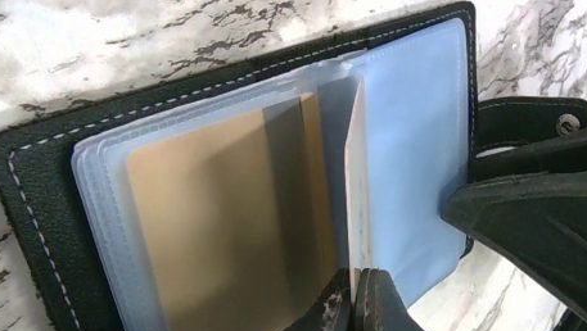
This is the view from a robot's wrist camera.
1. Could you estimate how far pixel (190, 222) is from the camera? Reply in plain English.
Pixel (190, 222) sits about 13.2 cm away.
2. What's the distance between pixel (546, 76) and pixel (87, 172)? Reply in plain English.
It's about 22.1 cm.
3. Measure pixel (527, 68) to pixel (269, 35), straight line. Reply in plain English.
I'd say 14.9 cm.
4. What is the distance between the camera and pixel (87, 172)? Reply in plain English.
Estimated at 11.3 cm.
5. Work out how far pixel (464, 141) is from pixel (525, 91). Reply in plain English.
~7.3 cm
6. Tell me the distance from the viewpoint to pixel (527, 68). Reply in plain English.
Pixel (527, 68) sits about 24.3 cm away.
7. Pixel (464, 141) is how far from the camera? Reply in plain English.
Pixel (464, 141) sits about 19.6 cm away.
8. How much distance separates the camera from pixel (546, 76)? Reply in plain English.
25.7 cm or so.
